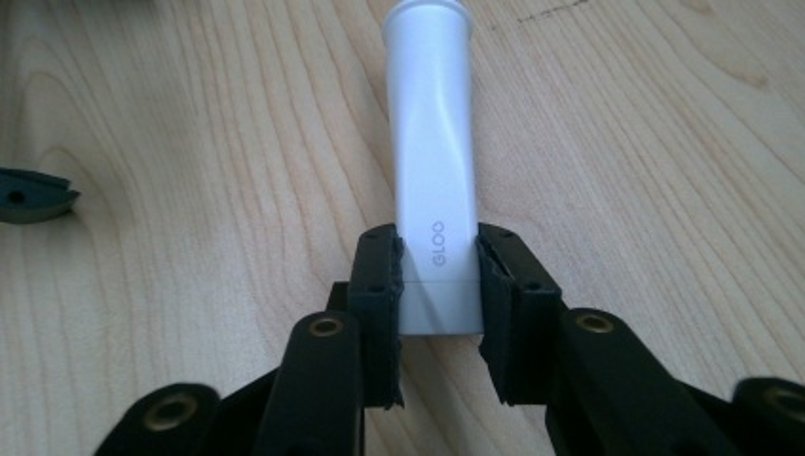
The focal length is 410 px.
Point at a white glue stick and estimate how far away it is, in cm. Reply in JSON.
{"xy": [428, 23], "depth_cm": 9.3}
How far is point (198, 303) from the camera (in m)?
0.113
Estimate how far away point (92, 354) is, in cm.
10.8
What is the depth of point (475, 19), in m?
0.145
